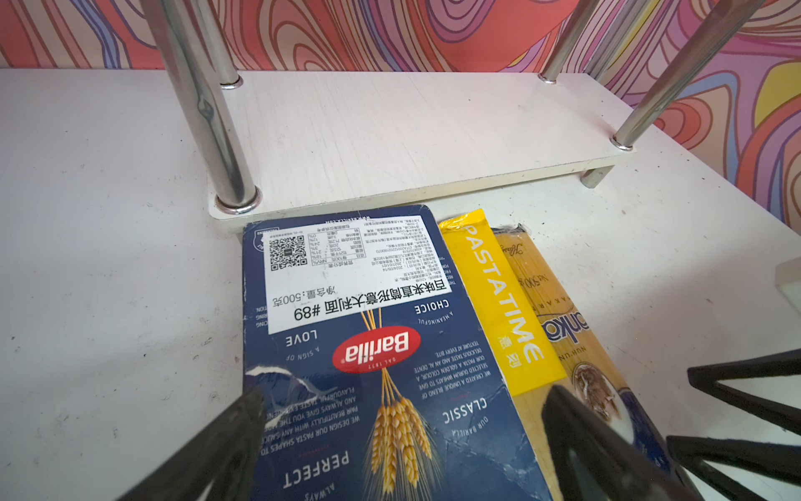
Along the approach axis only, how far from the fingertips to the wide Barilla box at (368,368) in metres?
Depth-wise, along the approach, the wide Barilla box at (368,368) lies in front of the fingers by 0.045 metres.
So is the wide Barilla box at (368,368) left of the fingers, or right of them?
The side of the gripper that the wide Barilla box at (368,368) is on is the left.
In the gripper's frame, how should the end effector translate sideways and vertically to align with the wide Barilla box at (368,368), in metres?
The in-plane displacement from the gripper axis to the wide Barilla box at (368,368) amounts to 0.018 metres left and 0.036 metres down.
